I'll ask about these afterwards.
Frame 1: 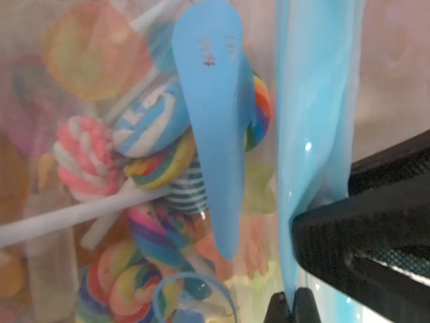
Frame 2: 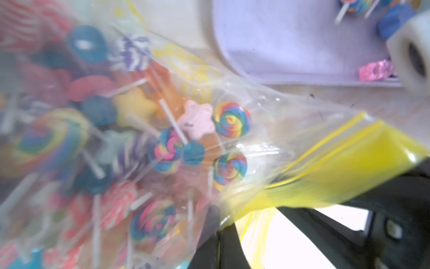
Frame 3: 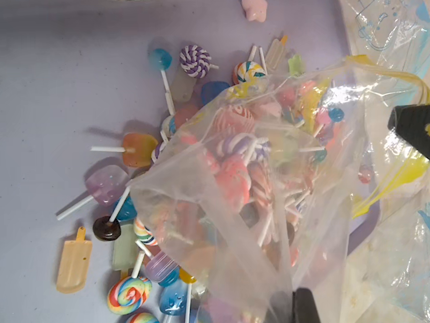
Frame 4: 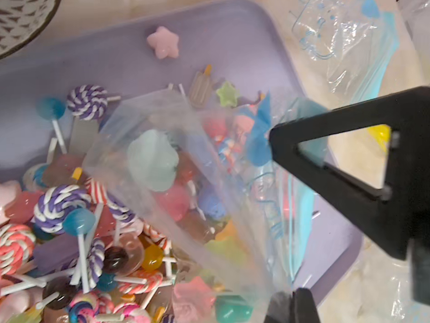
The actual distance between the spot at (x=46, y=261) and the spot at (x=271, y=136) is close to 146 millimetres.
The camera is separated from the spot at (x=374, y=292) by 313 millimetres.
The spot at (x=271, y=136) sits 151 millimetres from the camera.
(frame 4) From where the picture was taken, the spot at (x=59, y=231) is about 207 millimetres away.
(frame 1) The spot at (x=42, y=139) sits 98 millimetres from the camera.
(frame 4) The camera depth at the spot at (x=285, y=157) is 148 millimetres.
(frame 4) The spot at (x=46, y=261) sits 204 millimetres from the camera.
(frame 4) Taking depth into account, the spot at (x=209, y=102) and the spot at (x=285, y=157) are 134 millimetres apart.
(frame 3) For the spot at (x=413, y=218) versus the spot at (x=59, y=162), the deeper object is the spot at (x=413, y=218).
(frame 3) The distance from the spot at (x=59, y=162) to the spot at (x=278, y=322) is 168 millimetres.
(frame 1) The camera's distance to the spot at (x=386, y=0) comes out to 99 millimetres.
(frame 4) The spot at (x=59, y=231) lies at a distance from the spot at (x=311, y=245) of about 203 millimetres.
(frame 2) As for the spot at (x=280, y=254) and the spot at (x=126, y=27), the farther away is the spot at (x=280, y=254).
